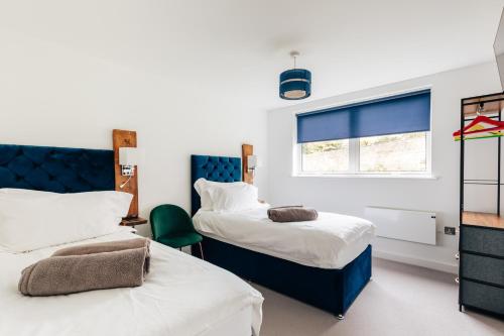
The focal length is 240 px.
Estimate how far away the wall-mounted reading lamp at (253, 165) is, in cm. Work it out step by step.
Endpoints: (252, 155), (253, 172)
True size ≈ 30.0 cm
Size in the image = sqrt((253 - 252)^2 + (172 - 155)^2) = 17 px
Depth = focal length * true size / size in the image = 240 * 30.0 / 17 = 423.5 cm
